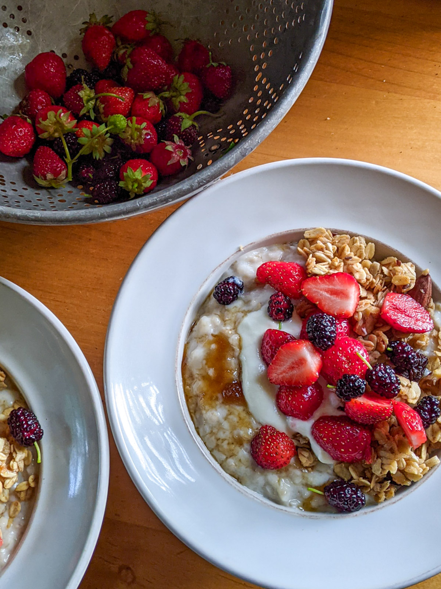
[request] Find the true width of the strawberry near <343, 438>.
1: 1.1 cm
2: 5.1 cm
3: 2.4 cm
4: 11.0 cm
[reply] 3
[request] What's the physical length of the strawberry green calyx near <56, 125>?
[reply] 2.3 cm
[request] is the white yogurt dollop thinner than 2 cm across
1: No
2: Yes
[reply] 1
